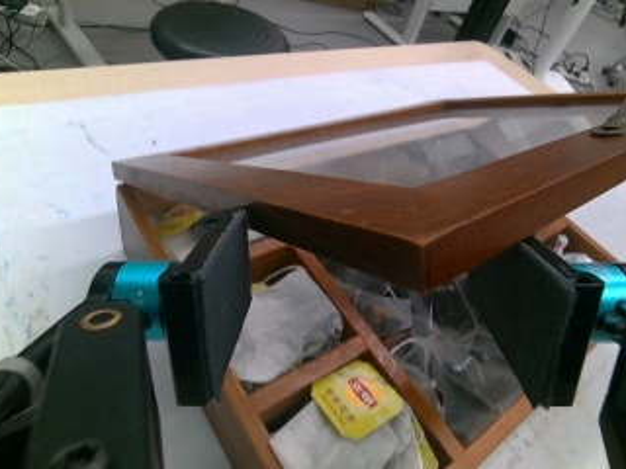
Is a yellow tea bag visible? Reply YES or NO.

YES.

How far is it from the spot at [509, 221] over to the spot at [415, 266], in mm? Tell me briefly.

Roughly 25 mm in a straight line.

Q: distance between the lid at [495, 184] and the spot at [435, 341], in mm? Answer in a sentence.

I get 143 mm.

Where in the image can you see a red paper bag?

I'd need a view that shows the red paper bag, and this one doesn't.

